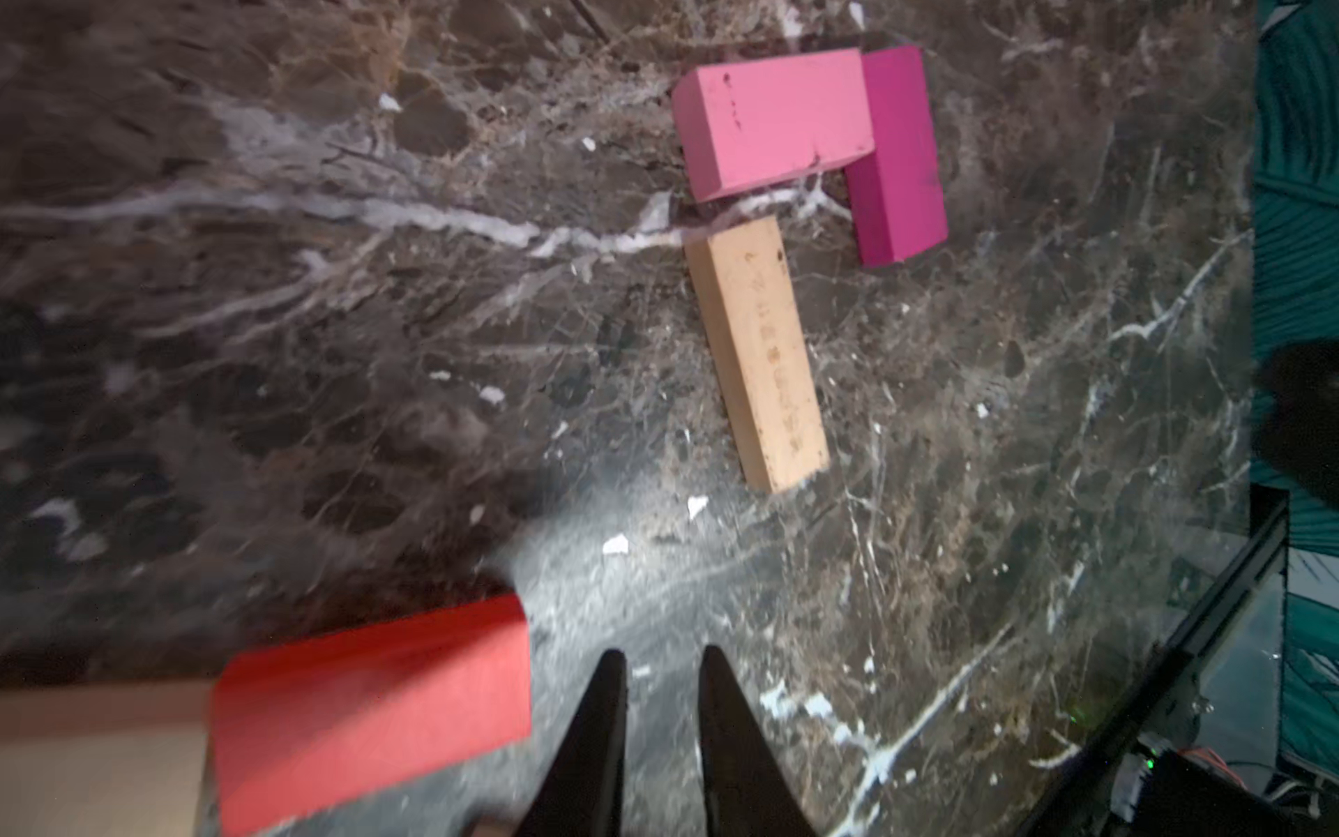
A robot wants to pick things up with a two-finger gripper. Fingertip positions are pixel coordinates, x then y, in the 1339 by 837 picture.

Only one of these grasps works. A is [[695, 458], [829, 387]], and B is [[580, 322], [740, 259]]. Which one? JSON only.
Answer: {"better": "A", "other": "finger_hits_object"}

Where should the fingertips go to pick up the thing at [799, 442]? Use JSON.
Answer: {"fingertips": [[690, 389], [807, 333]]}

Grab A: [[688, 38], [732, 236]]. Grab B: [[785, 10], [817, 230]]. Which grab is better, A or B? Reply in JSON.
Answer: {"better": "B", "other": "off_balance"}

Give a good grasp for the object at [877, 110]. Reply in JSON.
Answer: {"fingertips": [[789, 29], [821, 211]]}

